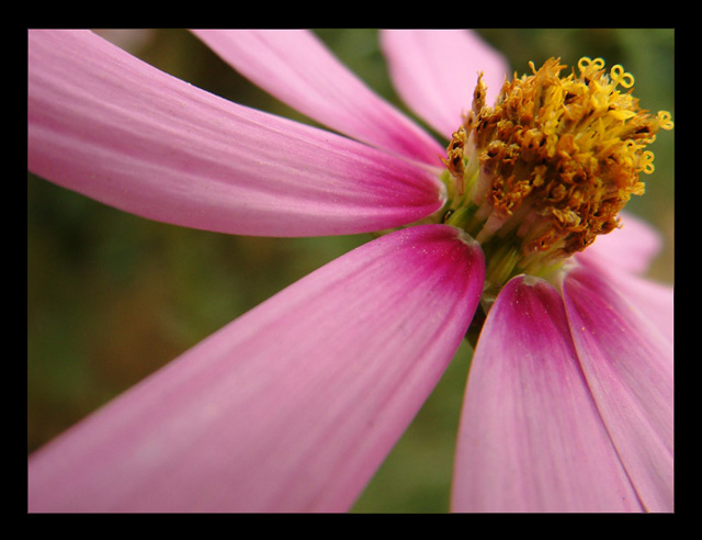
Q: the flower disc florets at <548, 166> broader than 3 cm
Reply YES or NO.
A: NO
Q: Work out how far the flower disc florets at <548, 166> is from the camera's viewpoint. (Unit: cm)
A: 5.6 cm
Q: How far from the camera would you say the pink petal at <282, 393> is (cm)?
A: 4.6 cm
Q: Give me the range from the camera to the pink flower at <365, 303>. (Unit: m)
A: 0.050 m
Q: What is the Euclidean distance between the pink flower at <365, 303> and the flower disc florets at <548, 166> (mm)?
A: 14 mm
